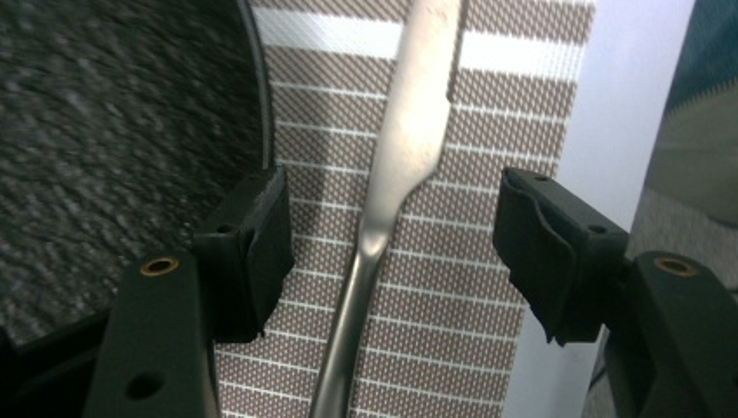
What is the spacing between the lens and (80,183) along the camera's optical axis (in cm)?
13.0

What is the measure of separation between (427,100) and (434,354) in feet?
0.302

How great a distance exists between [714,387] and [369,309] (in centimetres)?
10.2

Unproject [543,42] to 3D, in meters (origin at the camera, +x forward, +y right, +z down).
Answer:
(0.118, 0.055, -0.053)

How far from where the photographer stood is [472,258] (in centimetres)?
13.4

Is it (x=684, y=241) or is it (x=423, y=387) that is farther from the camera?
(x=684, y=241)

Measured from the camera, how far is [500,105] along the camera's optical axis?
123mm

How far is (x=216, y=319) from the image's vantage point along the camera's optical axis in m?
0.076

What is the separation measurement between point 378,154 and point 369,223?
24mm

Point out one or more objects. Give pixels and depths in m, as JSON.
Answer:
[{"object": "steel table knife", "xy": [409, 148], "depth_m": 0.127}, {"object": "brown-and-white striped placemat", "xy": [488, 112], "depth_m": 0.124}]

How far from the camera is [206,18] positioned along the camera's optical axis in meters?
0.109

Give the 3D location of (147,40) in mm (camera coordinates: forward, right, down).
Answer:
(116, -69, -52)

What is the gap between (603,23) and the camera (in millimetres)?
116

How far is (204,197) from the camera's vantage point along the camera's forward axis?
121mm

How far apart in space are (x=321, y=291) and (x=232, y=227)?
7.3 centimetres

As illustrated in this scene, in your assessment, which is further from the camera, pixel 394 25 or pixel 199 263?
pixel 394 25

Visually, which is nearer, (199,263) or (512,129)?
(199,263)

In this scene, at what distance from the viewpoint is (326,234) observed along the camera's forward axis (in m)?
0.137
